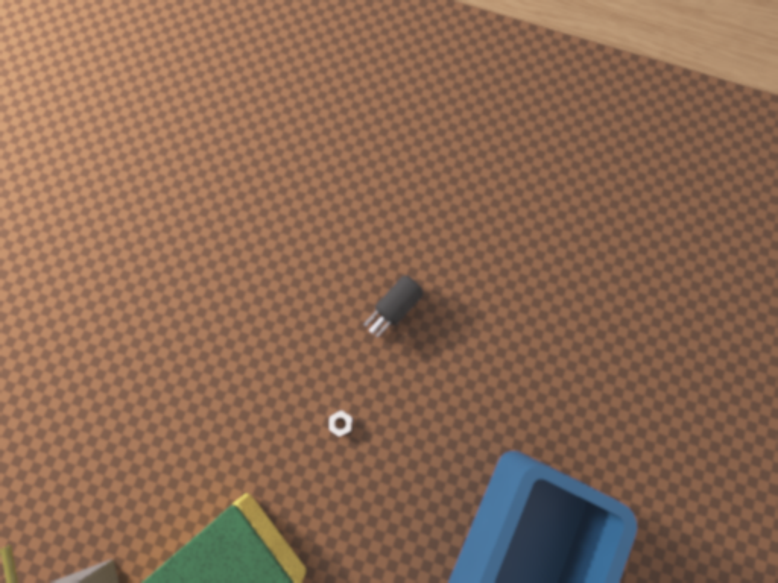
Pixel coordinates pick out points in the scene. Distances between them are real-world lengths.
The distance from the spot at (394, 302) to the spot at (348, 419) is 9.7 centimeters.
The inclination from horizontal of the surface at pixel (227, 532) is 0 deg.
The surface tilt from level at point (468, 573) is 90 deg.
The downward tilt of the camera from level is 79 deg.
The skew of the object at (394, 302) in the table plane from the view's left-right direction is 48 deg.
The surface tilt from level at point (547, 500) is 0 deg.
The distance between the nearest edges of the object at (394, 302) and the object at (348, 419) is 6.4 centimeters.
